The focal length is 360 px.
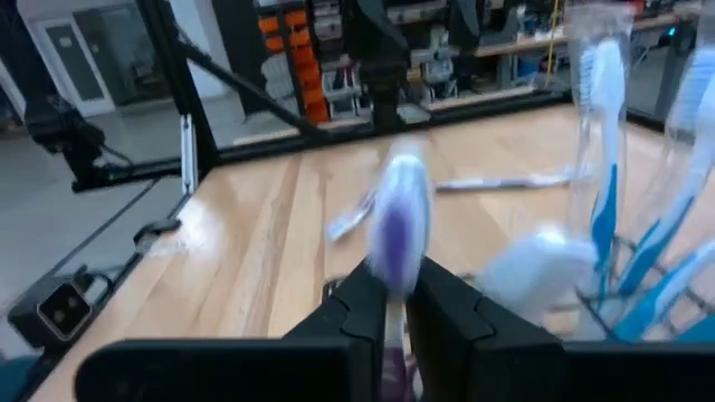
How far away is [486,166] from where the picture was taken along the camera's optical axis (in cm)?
51.4

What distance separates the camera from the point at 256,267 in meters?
0.388

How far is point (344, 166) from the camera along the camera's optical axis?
1.979 feet

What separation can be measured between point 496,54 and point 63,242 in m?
3.089

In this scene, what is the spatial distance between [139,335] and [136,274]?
0.116m

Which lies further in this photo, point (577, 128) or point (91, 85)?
point (91, 85)

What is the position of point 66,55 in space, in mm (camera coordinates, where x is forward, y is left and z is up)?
(4386, 3601, 1806)

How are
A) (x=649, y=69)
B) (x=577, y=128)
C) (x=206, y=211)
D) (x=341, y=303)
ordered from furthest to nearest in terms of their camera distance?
(x=649, y=69) > (x=577, y=128) > (x=206, y=211) > (x=341, y=303)

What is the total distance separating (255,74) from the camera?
407.0 centimetres

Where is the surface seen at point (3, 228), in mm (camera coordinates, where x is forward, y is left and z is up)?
(2849, 2834, -209)

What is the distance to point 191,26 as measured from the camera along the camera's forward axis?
14.275 feet

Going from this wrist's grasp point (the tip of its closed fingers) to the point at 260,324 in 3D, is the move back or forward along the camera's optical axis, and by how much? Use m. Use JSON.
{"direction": "forward", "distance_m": 0.201}

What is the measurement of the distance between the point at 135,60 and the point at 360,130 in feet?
16.530

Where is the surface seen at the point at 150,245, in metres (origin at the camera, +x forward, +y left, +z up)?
(0.470, 0.274, -0.056)

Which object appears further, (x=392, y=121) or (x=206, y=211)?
(x=392, y=121)

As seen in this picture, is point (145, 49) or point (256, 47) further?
point (145, 49)

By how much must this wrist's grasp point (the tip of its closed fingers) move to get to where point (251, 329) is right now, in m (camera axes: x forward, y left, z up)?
(0.196, 0.102, -0.090)

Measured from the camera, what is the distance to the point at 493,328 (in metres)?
0.060

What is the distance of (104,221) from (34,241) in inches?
18.18

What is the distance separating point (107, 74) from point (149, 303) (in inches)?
213.61

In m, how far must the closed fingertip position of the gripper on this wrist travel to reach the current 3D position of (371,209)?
0.352

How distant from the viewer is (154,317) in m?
0.340

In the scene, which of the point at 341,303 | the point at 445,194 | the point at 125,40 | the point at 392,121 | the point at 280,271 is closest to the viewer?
the point at 341,303

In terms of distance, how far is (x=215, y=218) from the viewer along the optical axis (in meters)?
0.511

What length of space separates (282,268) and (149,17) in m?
0.501

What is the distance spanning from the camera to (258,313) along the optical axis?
323mm

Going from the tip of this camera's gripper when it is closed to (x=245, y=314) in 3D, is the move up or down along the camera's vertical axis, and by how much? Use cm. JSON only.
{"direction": "down", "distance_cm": 8.3}
